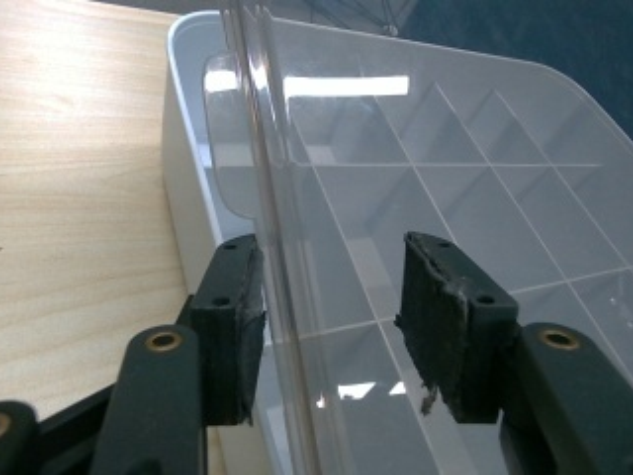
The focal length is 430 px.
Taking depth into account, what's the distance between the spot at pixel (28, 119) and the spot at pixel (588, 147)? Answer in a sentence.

They're about 0.348 m apart.

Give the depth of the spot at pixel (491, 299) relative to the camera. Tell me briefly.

Roughly 0.074 m from the viewpoint.

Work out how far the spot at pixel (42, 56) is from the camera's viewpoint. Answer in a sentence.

That's 0.246 m.

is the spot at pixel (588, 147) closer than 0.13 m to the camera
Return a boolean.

false

